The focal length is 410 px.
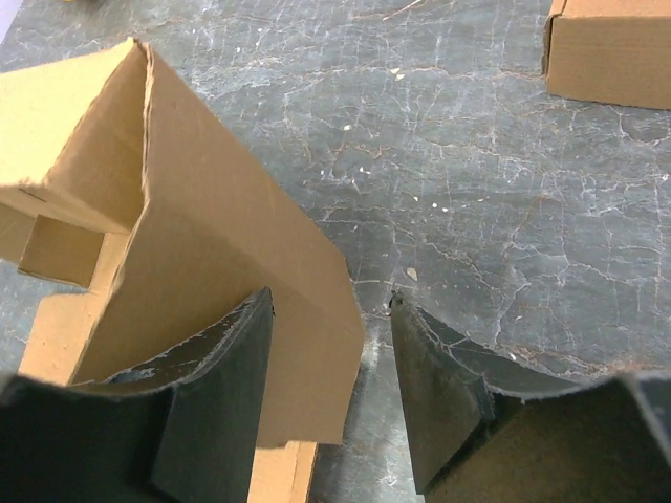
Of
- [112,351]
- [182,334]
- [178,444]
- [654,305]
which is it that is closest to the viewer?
[178,444]

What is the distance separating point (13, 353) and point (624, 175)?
54.6 centimetres

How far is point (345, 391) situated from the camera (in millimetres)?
246

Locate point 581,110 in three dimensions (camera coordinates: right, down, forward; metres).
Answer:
(0.145, -0.084, 0.239)

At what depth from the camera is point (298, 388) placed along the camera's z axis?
7.61 inches

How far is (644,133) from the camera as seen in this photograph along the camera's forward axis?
0.223m

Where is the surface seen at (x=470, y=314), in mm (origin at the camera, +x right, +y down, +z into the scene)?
(79, 36, 240)

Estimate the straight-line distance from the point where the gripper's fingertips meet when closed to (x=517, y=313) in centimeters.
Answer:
13.3

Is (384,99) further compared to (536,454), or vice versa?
(384,99)

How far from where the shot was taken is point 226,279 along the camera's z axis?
0.458 feet

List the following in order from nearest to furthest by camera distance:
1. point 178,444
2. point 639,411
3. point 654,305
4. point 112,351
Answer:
point 639,411 < point 178,444 < point 112,351 < point 654,305

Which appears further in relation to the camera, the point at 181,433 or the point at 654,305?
the point at 654,305

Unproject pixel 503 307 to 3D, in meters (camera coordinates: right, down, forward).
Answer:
(0.096, 0.031, 0.234)

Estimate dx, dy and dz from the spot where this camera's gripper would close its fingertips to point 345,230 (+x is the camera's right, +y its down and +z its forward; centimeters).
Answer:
(0.9, -3.3, 13.7)

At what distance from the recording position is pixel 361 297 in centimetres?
27.1

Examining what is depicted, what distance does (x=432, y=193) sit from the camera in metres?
0.267

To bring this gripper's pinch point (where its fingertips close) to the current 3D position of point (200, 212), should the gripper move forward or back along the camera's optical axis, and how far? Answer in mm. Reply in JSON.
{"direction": "back", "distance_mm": 21}

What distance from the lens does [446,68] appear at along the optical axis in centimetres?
28.2

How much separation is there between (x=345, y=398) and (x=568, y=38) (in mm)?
230

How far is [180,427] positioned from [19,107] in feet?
0.441

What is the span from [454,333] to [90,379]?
0.089 m

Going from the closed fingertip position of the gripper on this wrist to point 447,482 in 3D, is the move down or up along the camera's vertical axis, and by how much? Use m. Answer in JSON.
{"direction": "down", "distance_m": 0.029}

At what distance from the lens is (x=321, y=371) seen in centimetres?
21.2

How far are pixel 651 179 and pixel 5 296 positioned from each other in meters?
0.583

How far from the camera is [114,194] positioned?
0.405ft

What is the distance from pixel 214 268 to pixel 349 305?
0.128 meters

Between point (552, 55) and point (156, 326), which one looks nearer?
point (156, 326)
